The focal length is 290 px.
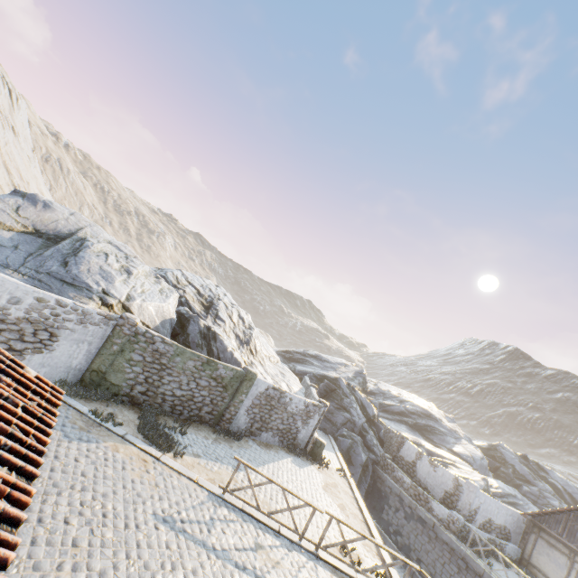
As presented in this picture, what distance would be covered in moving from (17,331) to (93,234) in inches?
326

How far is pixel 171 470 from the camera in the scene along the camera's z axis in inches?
372

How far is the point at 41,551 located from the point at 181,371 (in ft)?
25.3

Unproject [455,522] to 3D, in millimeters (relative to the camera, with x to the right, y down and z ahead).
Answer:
(10216, 14313, 17719)

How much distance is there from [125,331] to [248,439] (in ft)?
27.4

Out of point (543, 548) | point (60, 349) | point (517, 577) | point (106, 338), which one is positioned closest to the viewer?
point (60, 349)

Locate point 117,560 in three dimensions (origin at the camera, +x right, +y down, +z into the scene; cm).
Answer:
(-348, 552, 588)

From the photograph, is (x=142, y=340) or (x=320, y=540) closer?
(x=320, y=540)

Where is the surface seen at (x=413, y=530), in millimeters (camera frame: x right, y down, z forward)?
(8198, 15948, 19078)

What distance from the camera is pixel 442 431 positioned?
1321 inches

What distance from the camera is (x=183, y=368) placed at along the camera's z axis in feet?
42.6

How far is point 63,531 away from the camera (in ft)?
19.2

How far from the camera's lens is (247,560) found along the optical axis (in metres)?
7.61

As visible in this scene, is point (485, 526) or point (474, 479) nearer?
point (485, 526)

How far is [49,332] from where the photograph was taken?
1002cm

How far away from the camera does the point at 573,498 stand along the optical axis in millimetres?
31469

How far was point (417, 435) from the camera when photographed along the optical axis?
31016 millimetres

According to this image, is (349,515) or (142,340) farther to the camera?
(349,515)

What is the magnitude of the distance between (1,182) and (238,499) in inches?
1356

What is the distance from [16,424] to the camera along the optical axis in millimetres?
3262

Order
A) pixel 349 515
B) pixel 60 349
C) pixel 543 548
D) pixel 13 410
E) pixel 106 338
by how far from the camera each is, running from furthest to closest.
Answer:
1. pixel 543 548
2. pixel 349 515
3. pixel 106 338
4. pixel 60 349
5. pixel 13 410

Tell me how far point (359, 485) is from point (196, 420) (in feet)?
52.3

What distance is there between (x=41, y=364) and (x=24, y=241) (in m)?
5.56
